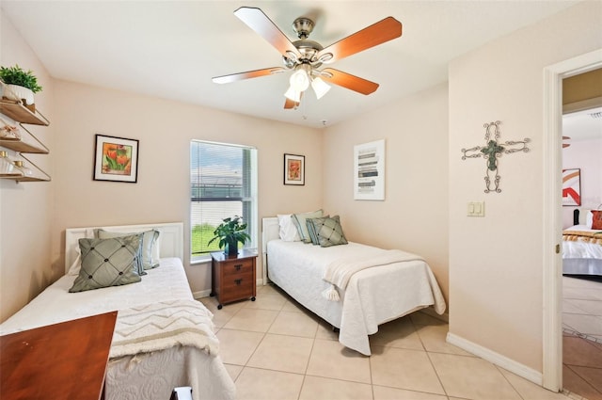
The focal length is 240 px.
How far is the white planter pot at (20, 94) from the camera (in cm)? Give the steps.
Endpoints: (2, 87), (34, 99)
True size ≈ 18.6 cm
Size in pixels = sqrt((34 - 2)^2 + (99 - 87)^2) = 34 px
Depth = focal length * true size / size in pixels = 240 * 18.6 / 34 = 131.3 cm
